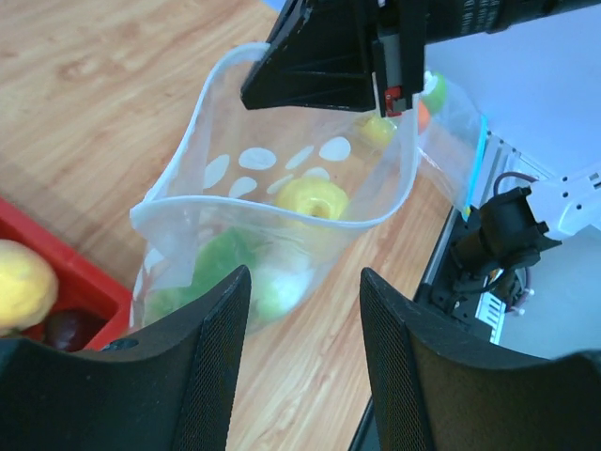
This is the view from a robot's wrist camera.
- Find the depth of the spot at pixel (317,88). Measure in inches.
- 8.1 inches.
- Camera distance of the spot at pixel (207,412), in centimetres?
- 8.7 centimetres.
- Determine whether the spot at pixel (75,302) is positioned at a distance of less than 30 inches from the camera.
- Yes.
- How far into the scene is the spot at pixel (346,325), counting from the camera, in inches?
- 17.7 inches.
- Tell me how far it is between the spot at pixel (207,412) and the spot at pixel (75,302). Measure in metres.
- 0.326 metres.
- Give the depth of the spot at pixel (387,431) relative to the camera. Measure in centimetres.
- 9.8 centimetres.
